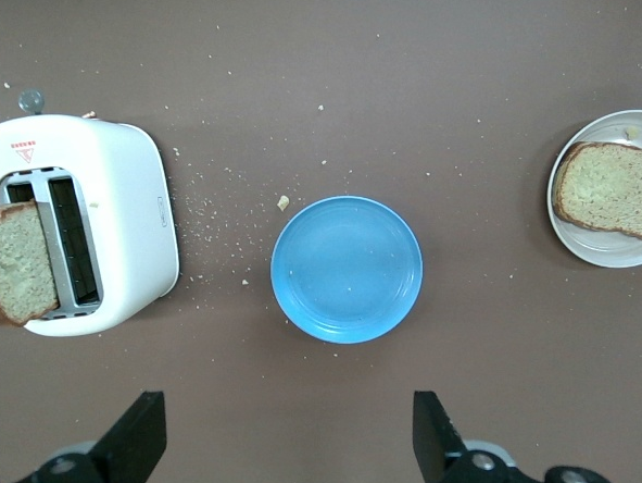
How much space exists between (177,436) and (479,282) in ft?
1.609

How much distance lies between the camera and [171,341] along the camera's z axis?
0.594 m

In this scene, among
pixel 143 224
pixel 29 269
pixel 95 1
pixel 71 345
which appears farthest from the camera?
pixel 71 345

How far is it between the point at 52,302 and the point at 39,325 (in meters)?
0.029

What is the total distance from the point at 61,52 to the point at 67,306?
33.4 cm

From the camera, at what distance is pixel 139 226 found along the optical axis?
453mm

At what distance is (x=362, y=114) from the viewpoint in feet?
1.771

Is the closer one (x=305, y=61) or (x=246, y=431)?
(x=305, y=61)

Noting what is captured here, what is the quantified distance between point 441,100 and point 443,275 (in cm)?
22.9

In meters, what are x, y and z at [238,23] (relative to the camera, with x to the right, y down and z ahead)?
(-0.104, -0.273, 0.523)

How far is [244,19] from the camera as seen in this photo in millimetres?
522

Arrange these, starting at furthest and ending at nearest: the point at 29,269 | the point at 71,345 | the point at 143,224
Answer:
the point at 71,345 > the point at 143,224 > the point at 29,269

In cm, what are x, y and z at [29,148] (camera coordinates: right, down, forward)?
(-27.5, -8.8, 39.1)

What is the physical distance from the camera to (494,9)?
0.518m

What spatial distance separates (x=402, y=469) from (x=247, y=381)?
0.266m

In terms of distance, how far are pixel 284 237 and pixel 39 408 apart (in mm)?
451

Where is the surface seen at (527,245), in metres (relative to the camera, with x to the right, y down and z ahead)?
(0.277, 0.005, 0.565)

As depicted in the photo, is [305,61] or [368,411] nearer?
[305,61]

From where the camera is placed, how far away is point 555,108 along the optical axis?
1.756ft

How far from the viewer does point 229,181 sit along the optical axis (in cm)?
55.5

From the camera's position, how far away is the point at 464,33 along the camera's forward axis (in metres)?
0.522

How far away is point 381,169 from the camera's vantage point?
55.1 centimetres

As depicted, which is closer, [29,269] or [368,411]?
[29,269]
